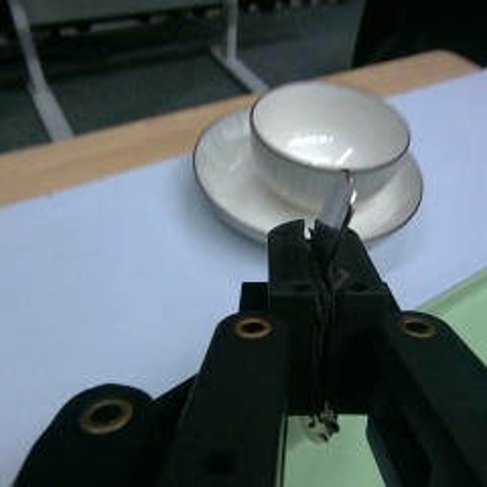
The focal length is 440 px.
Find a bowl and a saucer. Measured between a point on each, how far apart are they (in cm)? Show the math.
Bowl: at (325, 128), depth ≈ 35.9 cm
Saucer: at (254, 210), depth ≈ 34.3 cm
Gap across the image ≈ 8.9 cm
Depth gap = 35.9 − 34.3 = 1.6 cm
Total distance = √(gap across the image² + depth gap²) = √(8.9² + 1.6²) = 9.0 cm
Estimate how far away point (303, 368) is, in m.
0.084
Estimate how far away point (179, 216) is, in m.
0.341
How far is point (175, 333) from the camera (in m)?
0.270
